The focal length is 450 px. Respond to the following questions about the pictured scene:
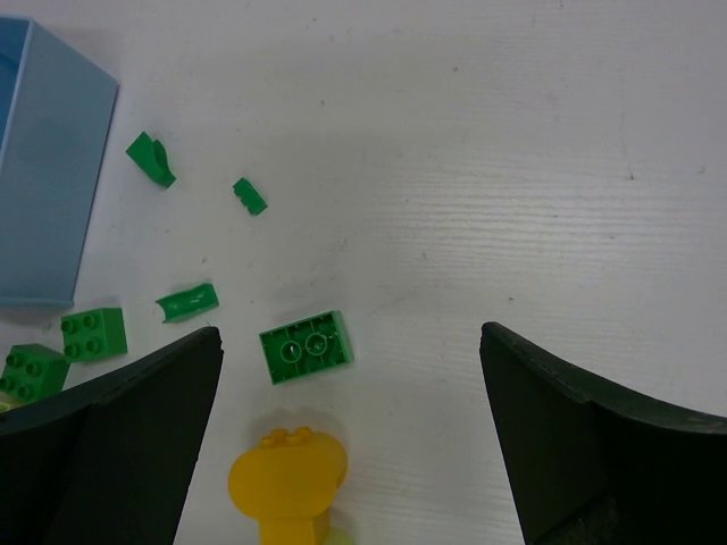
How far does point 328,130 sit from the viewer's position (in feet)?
0.961

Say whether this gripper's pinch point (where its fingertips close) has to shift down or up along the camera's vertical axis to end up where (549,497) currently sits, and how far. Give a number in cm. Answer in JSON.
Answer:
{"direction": "down", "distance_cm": 2.8}

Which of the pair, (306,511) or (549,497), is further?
(306,511)

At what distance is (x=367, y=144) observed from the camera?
288 millimetres

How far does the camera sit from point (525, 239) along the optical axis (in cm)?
26.8

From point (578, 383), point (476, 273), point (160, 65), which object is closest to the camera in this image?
point (578, 383)

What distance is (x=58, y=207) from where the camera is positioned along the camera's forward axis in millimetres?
286

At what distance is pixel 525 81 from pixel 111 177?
0.939ft

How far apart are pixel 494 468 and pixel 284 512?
4.82 inches

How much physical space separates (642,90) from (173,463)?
12.03 inches

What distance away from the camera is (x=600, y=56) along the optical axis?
0.269 metres

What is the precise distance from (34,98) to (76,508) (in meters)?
0.272

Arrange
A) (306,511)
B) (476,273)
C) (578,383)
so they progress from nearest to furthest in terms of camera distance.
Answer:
(578,383), (306,511), (476,273)

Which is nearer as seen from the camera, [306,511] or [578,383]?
[578,383]

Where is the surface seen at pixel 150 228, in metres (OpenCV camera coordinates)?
(-0.148, -0.032, 0.308)

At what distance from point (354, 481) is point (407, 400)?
0.196 feet

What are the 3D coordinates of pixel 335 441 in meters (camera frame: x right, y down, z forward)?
(-0.018, 0.101, 0.274)

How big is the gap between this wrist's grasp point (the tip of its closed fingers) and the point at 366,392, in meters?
0.137

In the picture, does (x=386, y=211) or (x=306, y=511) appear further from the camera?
(x=386, y=211)

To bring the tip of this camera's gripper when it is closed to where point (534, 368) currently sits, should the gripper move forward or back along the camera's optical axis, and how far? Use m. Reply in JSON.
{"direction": "back", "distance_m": 0.048}

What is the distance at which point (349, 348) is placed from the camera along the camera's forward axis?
0.269 metres

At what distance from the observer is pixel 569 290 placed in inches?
10.30

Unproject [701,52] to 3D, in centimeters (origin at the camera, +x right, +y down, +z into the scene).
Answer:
(19.7, -13.1, 26.0)

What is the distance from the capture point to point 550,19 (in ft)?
0.905

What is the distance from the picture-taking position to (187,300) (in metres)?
0.286

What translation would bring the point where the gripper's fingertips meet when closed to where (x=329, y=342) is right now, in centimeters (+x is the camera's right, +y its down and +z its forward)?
(-1.6, 2.0, 11.5)

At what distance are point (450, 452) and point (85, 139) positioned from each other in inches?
12.20
